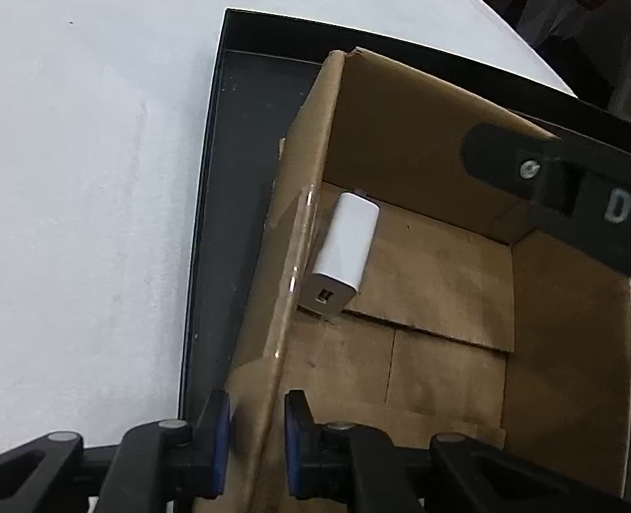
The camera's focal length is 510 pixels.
[request] The spot at pixel (32, 237) is how far from the camera (mm)? Digits only.
[reply] 219
[request] Tell me how far into the scene the spot at pixel (25, 167) sits, measured from the camera. [mm] Digits only.
[reply] 232
[request] What's the 3D distance the spot at pixel (543, 98) to the spot at pixel (32, 237) (mm)? Digits only.
[reply] 345
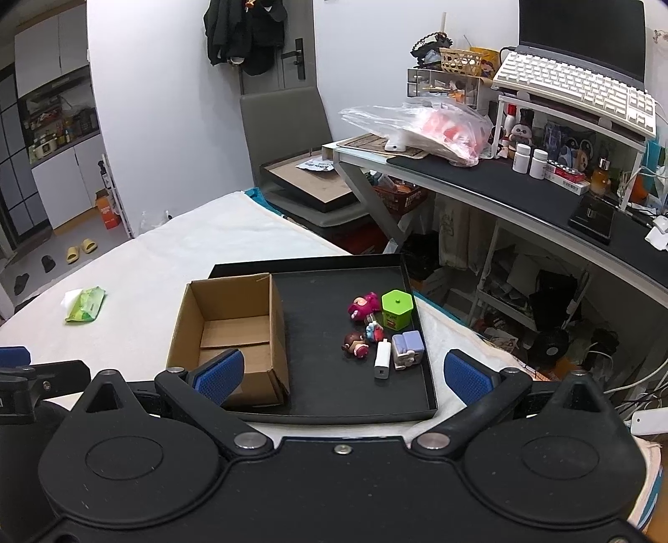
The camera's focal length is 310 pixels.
[request] The spot at pixel (532, 177) is how far from the camera (mm)? Digits only.
[reply] 503
[request] Tell me how far into the scene the spot at pixel (211, 368) sits, measured from the camera. [mm] Digits only.
[reply] 101
[request] What's the 3D distance the spot at pixel (211, 368) to the spot at pixel (363, 53) (mm)? Digits only.
[reply] 1184
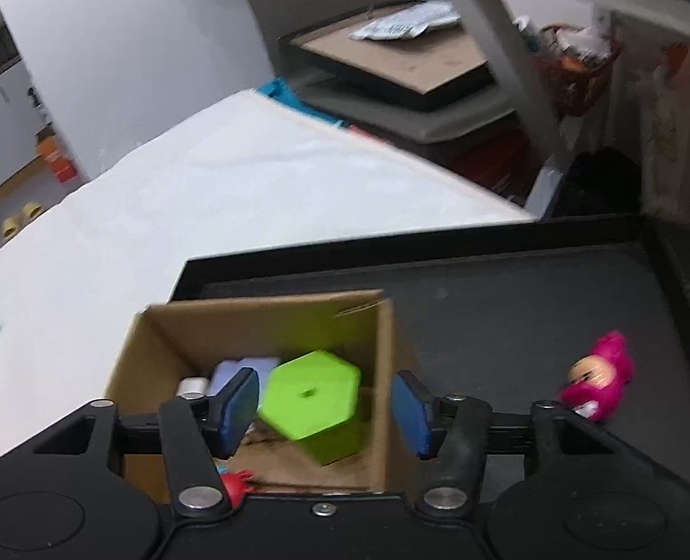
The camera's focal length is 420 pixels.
[request] The spot at pixel (0, 146) is how far from the camera (mm)? Digits only.
[reply] 1831
[request] Tell me how far into the scene the spot at pixel (556, 196) sits, measured from the camera. [mm] Digits only.
[reply] 622
[request] What's the 3D distance the spot at pixel (556, 196) to the spot at pixel (0, 146) (mm)? Digits only.
[reply] 2859
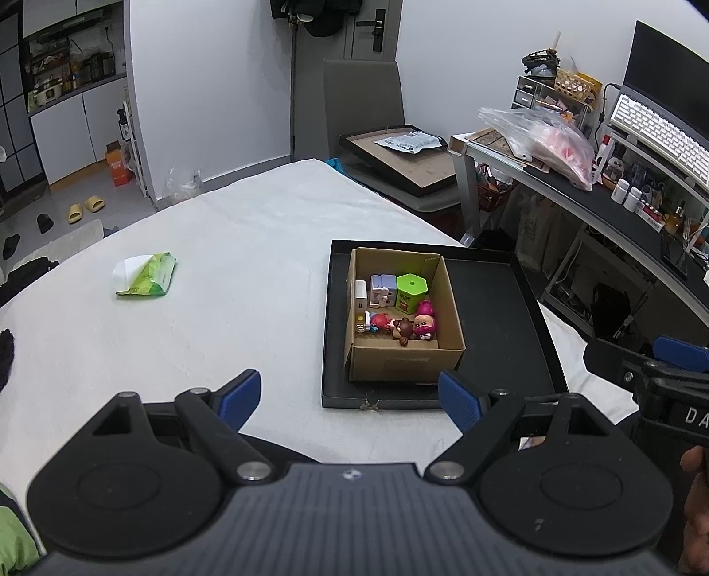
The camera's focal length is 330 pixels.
[request] The spot at pixel (394, 151) is how far from the camera (mm)? Digits only.
[reply] 1041
[request] Tell me how far into the scene the spot at pixel (202, 95) sits, measured from the camera. [mm] Digits only.
[reply] 1326
[request] What's the 3D distance the spot at pixel (553, 385) to the spot at pixel (295, 273) (mm)? Digits only.
[reply] 515
